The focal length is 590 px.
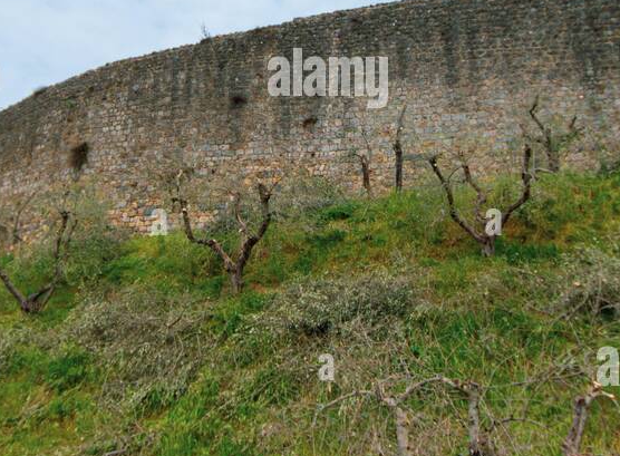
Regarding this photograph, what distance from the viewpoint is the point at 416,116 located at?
13.1 m

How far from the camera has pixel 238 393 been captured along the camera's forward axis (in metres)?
6.95

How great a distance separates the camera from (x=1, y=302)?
11904 millimetres

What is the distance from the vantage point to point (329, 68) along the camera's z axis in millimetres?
13978

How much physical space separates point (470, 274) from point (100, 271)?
295 inches

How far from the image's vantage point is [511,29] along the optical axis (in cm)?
1279

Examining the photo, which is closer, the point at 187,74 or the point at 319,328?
the point at 319,328

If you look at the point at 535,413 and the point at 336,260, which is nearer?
the point at 535,413

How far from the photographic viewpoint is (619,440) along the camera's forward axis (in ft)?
16.8

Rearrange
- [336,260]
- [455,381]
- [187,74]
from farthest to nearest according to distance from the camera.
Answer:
[187,74] > [336,260] > [455,381]

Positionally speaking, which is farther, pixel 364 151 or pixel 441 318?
pixel 364 151

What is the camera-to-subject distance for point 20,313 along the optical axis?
36.4 feet

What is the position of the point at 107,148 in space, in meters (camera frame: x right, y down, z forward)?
(-5.33, -2.17, 15.53)

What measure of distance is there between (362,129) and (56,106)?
9293mm

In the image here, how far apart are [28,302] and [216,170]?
5.05 m

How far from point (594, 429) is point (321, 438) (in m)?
2.34

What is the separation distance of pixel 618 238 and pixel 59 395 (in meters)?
7.80

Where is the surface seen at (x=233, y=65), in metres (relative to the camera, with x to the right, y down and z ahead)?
(-1.97, -4.24, 14.74)

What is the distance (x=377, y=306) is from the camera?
304 inches

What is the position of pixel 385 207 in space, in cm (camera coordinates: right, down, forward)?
(146, -45, 1145)

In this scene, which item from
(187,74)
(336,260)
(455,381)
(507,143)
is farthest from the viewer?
(187,74)

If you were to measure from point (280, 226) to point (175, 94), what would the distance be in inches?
231

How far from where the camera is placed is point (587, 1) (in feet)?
40.9
